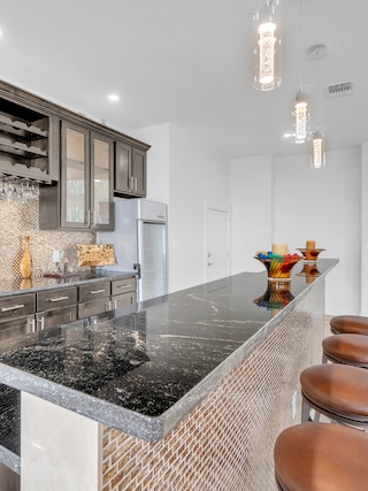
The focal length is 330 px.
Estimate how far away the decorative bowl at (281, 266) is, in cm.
197.3
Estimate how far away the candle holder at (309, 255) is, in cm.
290.0
